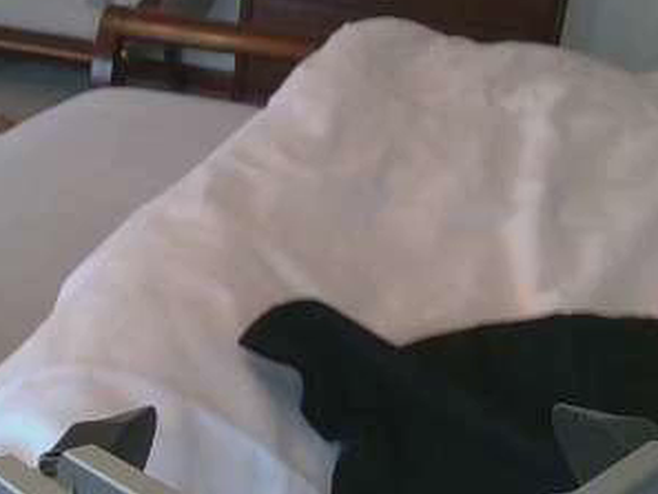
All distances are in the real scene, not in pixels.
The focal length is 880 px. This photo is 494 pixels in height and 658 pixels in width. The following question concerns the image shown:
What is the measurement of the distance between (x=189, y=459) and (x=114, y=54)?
1.539 metres

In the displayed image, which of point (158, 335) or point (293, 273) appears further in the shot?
point (293, 273)

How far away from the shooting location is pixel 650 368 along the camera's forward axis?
1.501 feet

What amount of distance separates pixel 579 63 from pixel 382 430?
121.8 cm

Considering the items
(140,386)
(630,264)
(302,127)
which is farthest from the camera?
(302,127)

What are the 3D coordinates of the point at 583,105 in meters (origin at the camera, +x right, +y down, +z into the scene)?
(0.327, -0.182, 1.126)

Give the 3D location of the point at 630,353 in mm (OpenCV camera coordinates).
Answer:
(156, 55, 458)

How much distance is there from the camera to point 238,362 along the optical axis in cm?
39.6

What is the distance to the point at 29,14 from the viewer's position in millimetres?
2995

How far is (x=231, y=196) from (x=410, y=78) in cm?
71.4

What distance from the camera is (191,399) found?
1.188 ft

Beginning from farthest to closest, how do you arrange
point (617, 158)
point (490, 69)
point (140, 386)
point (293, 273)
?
point (490, 69) > point (617, 158) > point (293, 273) > point (140, 386)

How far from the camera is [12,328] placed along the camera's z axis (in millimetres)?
776

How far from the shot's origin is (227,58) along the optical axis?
3629 millimetres

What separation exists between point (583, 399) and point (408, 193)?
0.326m

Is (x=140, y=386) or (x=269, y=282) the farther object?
(x=269, y=282)

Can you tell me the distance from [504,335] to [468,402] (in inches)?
2.75

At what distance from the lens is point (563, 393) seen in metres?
0.431

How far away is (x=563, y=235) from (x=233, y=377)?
0.374m

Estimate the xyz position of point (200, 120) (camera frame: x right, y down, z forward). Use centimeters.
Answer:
(-22.4, -22.1, 152.2)

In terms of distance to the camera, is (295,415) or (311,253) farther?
(311,253)

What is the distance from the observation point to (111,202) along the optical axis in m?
1.098

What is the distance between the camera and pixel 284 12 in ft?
10.311
